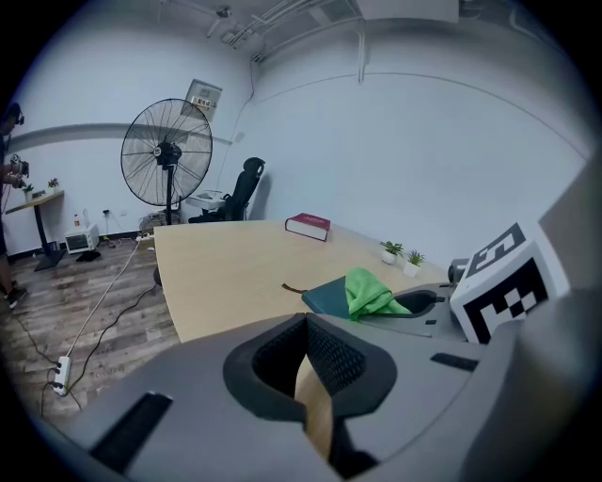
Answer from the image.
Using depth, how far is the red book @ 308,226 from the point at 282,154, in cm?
~120.8 cm
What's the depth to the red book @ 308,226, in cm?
~55.0 cm
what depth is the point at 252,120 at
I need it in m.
~1.605 m
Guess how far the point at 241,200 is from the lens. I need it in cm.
~136.8 cm
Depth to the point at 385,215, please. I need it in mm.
~886 mm
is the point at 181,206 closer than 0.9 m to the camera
No
